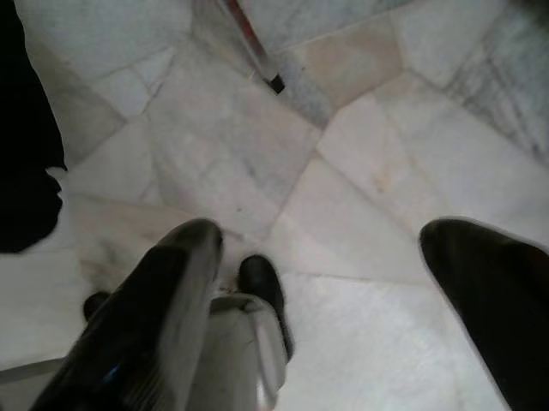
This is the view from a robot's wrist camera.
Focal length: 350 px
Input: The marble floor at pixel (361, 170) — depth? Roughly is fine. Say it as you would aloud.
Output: Sixty-four centimetres.
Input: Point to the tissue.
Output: No tissue visible.
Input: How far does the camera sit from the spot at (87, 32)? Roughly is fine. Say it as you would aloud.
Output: Sixty-six centimetres.
